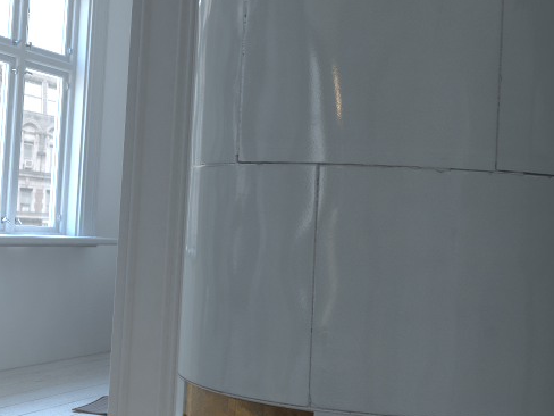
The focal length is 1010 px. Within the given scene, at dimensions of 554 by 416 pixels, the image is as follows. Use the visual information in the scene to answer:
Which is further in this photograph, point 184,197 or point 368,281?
point 184,197

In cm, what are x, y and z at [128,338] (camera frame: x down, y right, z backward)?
(27, -30, -207)

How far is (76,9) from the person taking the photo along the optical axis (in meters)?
6.20

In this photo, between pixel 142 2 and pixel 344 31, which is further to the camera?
pixel 142 2

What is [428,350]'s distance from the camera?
4.15 ft

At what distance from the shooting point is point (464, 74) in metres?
1.27

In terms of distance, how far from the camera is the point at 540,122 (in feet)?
4.24

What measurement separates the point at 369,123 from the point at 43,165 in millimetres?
5000

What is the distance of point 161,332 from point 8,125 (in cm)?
393

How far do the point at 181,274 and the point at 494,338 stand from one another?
2.91ft

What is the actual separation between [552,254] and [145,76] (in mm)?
1056

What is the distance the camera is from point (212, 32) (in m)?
1.47

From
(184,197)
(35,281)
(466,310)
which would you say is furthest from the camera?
(35,281)

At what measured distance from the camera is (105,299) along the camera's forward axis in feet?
21.6

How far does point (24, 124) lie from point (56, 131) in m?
0.31

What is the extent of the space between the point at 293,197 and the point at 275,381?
242 mm

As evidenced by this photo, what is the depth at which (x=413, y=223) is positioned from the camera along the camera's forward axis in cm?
127

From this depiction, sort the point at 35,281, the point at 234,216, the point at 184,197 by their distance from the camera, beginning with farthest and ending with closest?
the point at 35,281
the point at 184,197
the point at 234,216

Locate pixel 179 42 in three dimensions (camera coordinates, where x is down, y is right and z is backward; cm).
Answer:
(-34, -20, -205)

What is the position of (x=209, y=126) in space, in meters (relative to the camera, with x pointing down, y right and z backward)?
(-0.12, -0.10, -1.46)

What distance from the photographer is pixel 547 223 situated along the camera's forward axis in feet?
4.26

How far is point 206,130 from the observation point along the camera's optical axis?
1.47 m

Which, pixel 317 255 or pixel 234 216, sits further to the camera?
pixel 234 216
